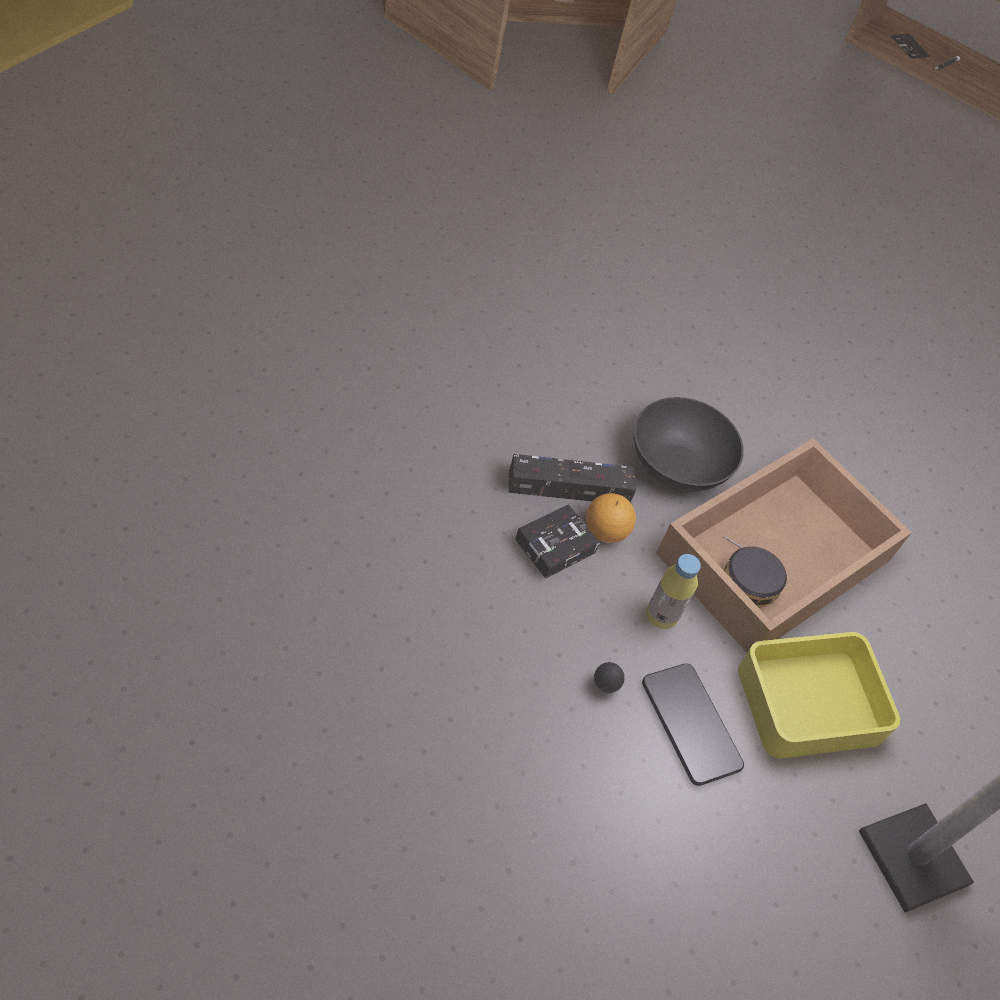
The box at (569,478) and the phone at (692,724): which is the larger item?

The box.

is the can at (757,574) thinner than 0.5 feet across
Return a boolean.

True

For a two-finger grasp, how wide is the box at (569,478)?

0.2 feet.

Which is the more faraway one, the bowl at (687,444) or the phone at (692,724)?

The bowl.

